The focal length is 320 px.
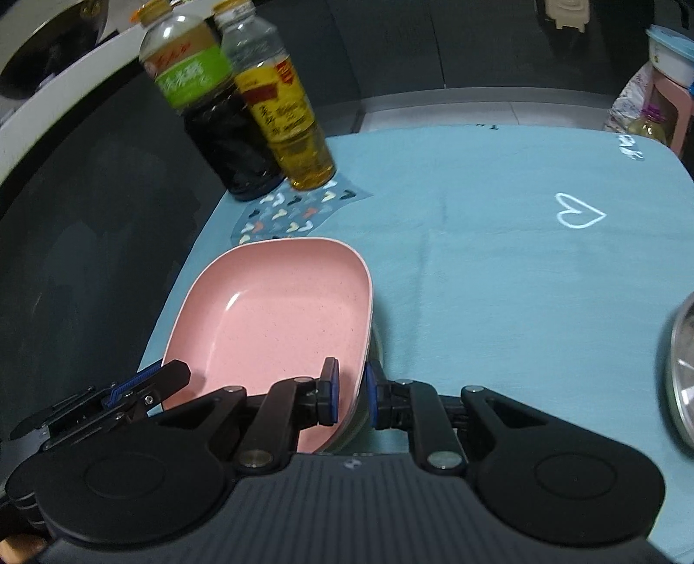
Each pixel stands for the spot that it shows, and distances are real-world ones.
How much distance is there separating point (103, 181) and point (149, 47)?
0.638ft

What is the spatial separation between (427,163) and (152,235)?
372 millimetres

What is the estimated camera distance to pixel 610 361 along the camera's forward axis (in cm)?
15.0

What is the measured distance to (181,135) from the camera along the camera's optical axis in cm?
42.1

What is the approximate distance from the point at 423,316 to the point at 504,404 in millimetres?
134

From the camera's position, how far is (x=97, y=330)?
310 millimetres

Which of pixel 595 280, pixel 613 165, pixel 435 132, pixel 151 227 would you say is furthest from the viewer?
pixel 151 227

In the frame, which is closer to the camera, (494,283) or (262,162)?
(494,283)

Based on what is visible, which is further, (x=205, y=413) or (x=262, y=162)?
(x=262, y=162)

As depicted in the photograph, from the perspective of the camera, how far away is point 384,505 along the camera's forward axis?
0.04 meters

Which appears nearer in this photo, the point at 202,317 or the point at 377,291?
the point at 202,317

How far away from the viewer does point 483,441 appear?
6.6 centimetres

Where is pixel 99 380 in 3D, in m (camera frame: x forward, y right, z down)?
(0.306, -0.318, 0.117)

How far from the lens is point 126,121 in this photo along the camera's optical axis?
31.7cm

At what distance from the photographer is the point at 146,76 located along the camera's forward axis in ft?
1.07

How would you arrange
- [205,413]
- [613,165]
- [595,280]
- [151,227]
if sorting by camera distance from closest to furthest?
[205,413]
[595,280]
[613,165]
[151,227]

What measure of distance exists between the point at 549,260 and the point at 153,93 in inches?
21.00

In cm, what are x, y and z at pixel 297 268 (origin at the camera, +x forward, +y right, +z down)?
(20.2, -3.3, -1.3)

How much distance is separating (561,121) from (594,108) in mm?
263

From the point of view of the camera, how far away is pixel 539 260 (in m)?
0.20

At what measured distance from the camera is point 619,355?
14.9 centimetres

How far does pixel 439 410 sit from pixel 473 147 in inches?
11.46

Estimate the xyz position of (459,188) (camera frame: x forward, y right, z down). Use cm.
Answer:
(26.2, 9.6, -8.7)
